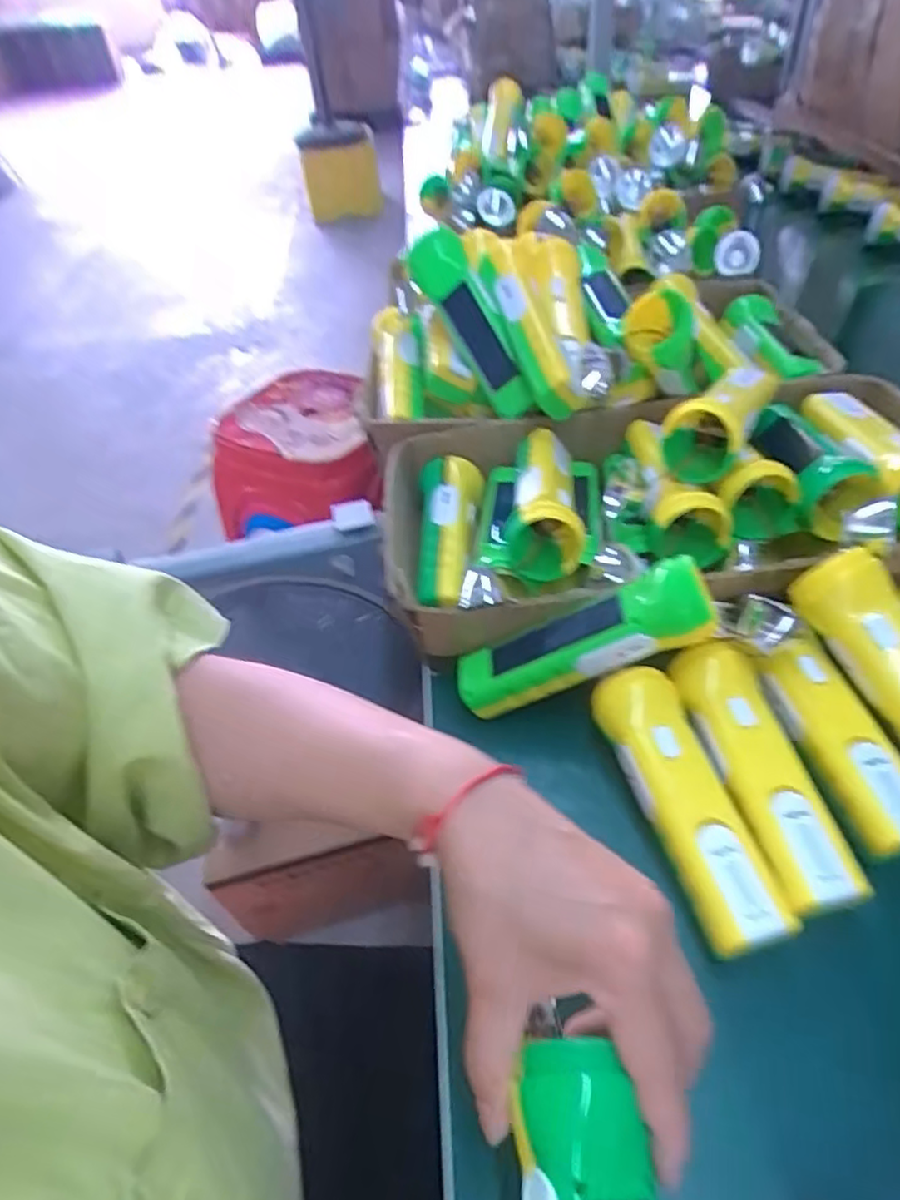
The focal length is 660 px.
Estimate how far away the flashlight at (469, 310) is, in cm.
56.4
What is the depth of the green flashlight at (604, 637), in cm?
41.7
